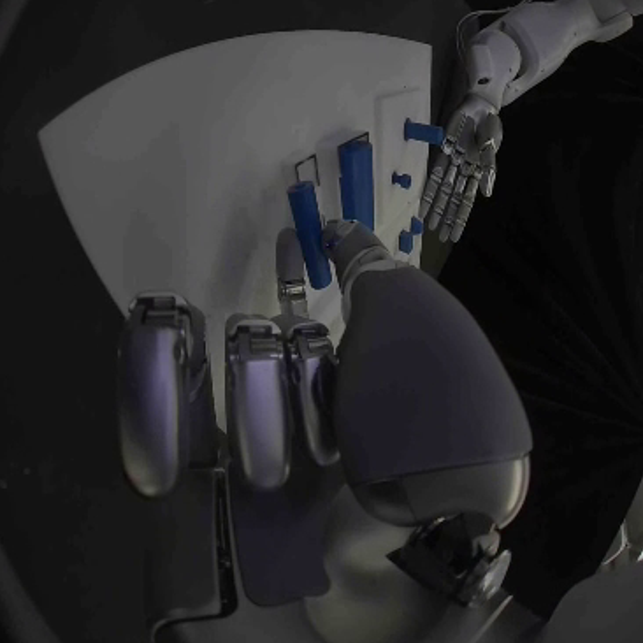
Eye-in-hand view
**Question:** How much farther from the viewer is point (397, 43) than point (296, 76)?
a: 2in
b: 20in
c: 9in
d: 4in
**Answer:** a

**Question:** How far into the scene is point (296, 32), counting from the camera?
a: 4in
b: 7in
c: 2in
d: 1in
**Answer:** a

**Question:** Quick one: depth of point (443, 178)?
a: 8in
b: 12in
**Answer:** b

